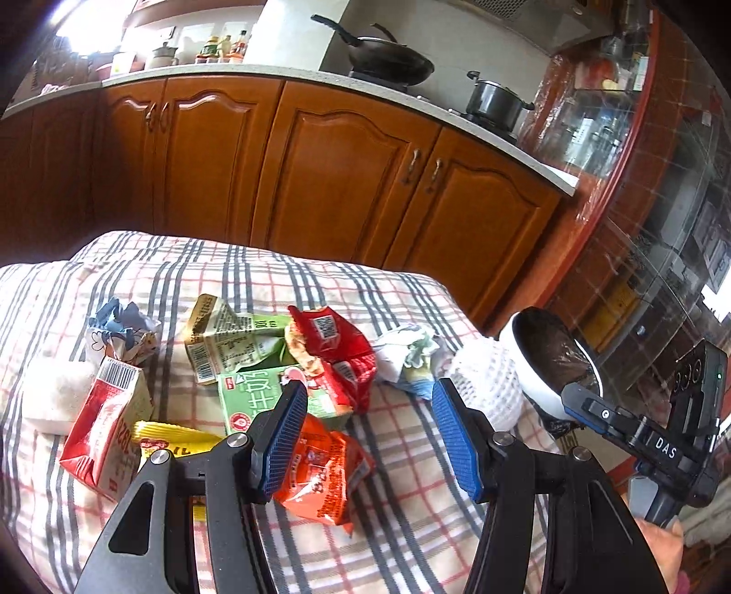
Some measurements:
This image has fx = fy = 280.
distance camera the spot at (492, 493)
I'd say 2.4 in.
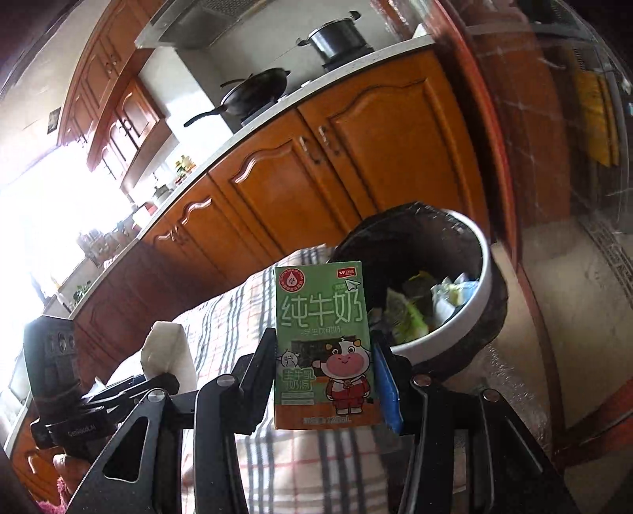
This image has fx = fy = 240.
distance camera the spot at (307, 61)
I'd say 33.3 in.
